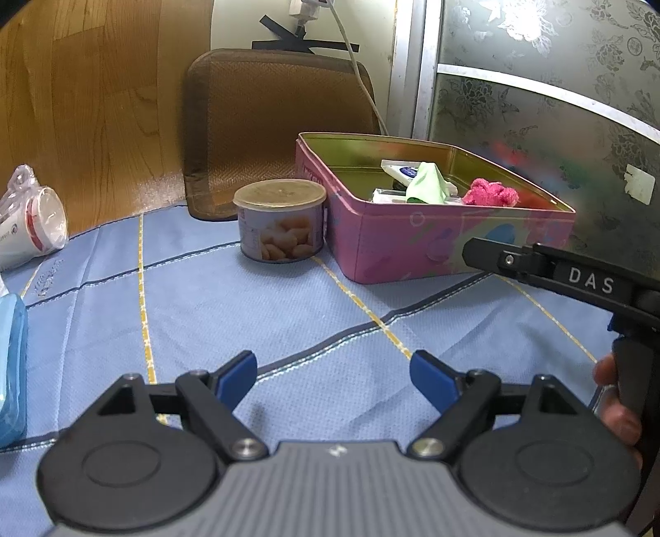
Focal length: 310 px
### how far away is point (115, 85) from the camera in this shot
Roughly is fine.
I'd estimate 29 centimetres.

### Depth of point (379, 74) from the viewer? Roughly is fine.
It's about 56 centimetres away.

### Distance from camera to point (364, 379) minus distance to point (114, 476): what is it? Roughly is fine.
13 centimetres, approximately.

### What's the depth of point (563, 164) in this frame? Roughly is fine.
I'd say 40 centimetres.

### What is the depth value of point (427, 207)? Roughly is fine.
I'd estimate 21 centimetres.

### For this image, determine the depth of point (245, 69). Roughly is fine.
Close to 38 centimetres.

